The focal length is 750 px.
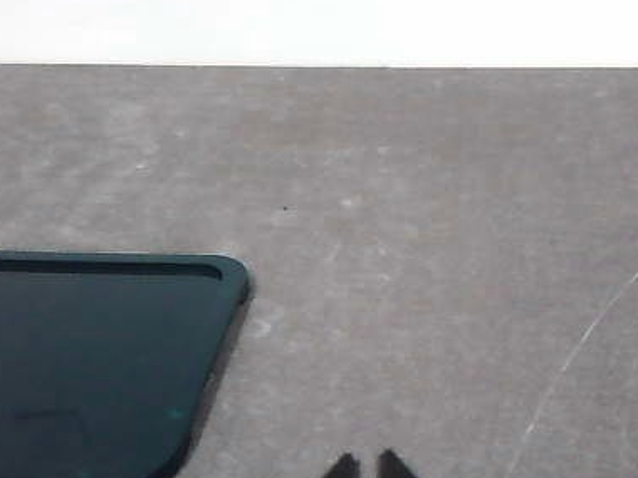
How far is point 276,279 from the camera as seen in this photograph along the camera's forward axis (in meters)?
0.392

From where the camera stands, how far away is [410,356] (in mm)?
331

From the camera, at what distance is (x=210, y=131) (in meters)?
0.580

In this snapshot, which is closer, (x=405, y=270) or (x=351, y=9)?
(x=405, y=270)

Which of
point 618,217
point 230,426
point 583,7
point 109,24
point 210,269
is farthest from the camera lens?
point 109,24

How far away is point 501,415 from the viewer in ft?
0.965

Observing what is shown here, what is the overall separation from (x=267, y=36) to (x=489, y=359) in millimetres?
465

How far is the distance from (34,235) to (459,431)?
0.278 metres

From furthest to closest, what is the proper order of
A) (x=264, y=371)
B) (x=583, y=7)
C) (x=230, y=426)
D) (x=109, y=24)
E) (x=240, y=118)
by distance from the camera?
(x=109, y=24) > (x=583, y=7) > (x=240, y=118) > (x=264, y=371) > (x=230, y=426)

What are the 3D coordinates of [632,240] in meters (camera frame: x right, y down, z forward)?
(0.173, 0.001, 0.410)

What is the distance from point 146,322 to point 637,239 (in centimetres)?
26.5

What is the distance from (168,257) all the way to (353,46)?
36.7 cm

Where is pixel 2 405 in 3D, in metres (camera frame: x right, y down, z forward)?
(-0.127, 0.067, 0.311)

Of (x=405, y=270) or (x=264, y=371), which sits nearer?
(x=264, y=371)

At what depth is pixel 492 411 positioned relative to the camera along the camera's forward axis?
29.5 cm

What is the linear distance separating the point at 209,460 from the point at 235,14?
509 mm

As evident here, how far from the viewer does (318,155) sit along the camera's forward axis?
0.534m

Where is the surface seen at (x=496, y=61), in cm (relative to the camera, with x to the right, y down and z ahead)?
(16.0, -16.0, 68.8)

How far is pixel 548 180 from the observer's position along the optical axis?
482 mm

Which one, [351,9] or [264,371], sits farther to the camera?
[351,9]

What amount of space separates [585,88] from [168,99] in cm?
34.7

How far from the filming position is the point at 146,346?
1.119 ft

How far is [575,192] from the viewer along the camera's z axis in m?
0.466
